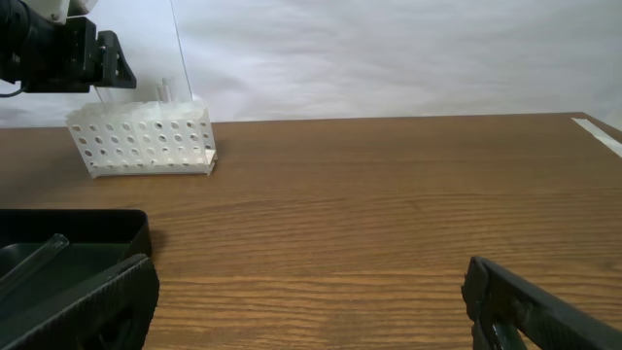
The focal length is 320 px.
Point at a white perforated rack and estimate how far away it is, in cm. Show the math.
Position in the image: (137, 139)
Opposite edges: (74, 141), (212, 136)
Span in the image = sqrt((212 - 74)^2 + (141 - 136)^2) = 138 px
Physical span ≈ 18.7 cm
Distance from the camera = focal length * physical span / span in the image = 320 * 18.7 / 138 = 43.4 cm
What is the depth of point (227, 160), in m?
0.495
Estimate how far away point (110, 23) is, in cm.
52.8
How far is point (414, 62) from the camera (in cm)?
56.7
